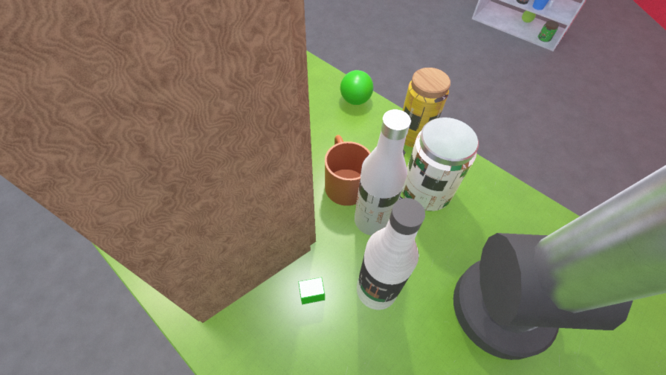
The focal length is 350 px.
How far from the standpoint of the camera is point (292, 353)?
1.514 feet

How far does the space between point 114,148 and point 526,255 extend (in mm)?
372

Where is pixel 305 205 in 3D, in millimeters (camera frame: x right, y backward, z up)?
(-34, -423, -22)

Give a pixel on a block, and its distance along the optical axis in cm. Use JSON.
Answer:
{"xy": [311, 290], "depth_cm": 47.5}

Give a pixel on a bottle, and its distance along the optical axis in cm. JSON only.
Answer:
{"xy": [383, 175], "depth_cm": 43.0}

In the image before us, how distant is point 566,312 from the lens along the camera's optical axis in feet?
1.138

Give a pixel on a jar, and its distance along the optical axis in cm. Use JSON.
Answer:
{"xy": [424, 100], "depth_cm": 55.8}

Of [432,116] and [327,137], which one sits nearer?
[432,116]

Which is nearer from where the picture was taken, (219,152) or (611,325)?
(219,152)

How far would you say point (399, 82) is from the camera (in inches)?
72.88

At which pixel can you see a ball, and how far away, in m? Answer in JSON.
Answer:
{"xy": [357, 87], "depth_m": 0.666}

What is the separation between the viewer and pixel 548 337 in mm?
446

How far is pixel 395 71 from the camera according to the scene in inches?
74.81

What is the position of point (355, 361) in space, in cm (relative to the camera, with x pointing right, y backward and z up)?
(3.0, -45.8, -22.8)

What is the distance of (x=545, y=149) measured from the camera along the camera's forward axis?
1.618 m

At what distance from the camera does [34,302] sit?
1.198 meters

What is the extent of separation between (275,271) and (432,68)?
0.410 m

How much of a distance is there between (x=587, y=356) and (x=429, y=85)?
44.0 cm

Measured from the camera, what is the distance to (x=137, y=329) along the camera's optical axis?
45.52 inches

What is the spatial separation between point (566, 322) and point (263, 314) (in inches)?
14.32

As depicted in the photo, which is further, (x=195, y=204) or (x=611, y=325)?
(x=611, y=325)
